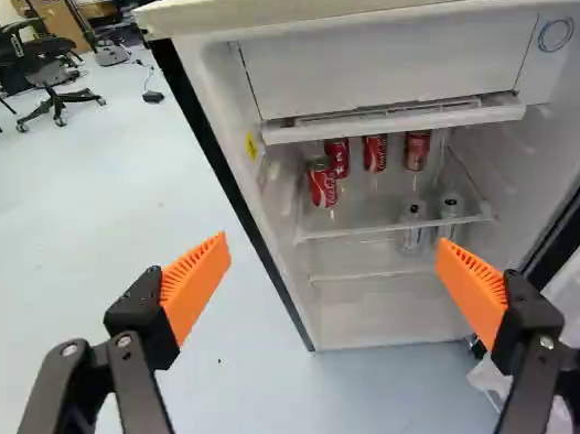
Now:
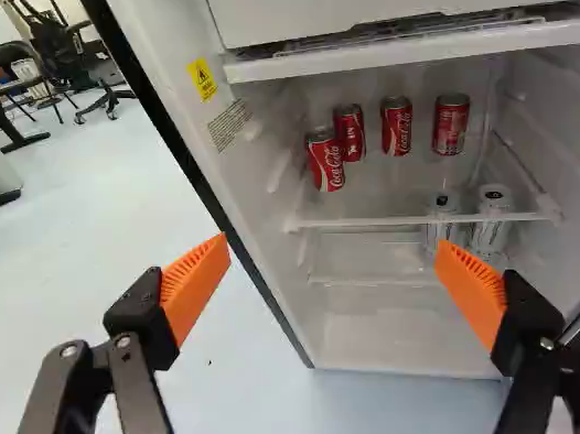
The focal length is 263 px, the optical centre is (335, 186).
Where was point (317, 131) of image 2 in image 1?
[314, 159]
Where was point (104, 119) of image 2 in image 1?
[50, 126]
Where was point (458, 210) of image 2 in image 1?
[425, 216]
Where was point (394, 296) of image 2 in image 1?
[376, 284]
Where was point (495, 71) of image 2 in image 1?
hidden
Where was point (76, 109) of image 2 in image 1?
[16, 115]
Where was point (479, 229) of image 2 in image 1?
[441, 229]
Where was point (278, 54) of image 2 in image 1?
[299, 123]
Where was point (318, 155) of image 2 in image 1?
[318, 181]
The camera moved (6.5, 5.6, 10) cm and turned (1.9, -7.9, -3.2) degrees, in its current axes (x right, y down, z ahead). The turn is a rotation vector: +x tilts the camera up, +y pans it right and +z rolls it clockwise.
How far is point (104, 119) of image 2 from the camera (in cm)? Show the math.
Match in image 1: (50, 126)
Lens distortion: too large to triangulate
Depth by eye: about 233.7 cm
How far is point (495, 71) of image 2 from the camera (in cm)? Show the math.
Match in image 1: hidden, so can't triangulate
Depth by eye: about 48.6 cm
